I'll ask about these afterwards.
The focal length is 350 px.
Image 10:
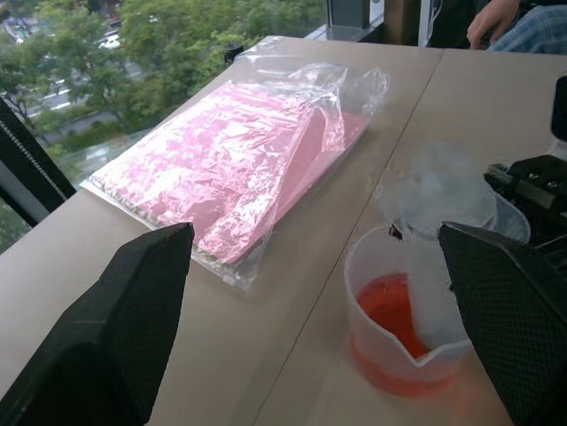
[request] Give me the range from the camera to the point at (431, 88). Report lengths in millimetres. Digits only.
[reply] 525
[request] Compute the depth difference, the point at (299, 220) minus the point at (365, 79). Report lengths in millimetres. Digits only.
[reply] -113
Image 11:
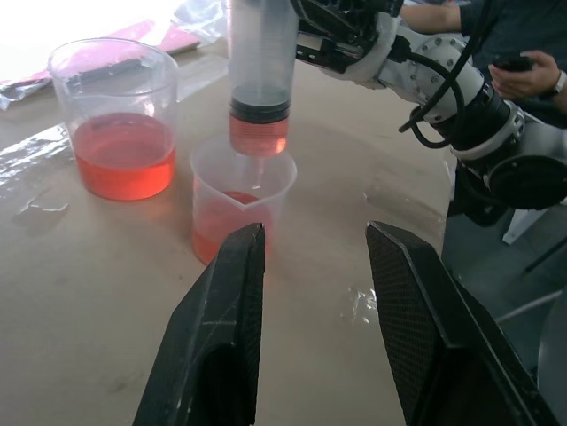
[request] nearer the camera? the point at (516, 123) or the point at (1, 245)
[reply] point at (1, 245)
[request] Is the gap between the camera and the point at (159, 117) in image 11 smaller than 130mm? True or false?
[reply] False
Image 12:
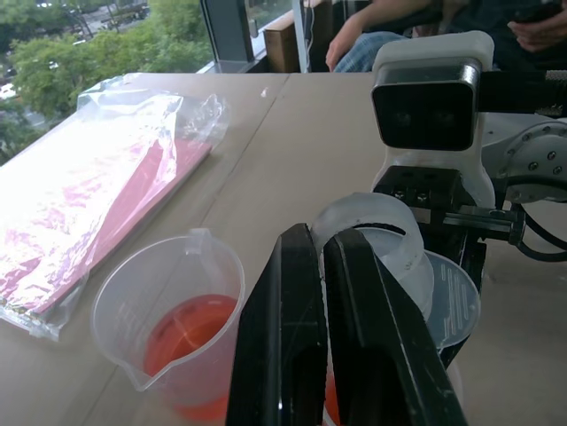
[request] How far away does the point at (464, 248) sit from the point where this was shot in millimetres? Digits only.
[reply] 164
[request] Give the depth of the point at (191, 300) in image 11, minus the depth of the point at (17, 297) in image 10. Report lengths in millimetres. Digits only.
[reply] -303
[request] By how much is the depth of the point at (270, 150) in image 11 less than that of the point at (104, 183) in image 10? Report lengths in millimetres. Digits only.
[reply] 243
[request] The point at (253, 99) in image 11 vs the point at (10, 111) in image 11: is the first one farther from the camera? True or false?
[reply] False
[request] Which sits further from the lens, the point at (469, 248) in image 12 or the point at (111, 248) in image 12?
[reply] point at (111, 248) in image 12
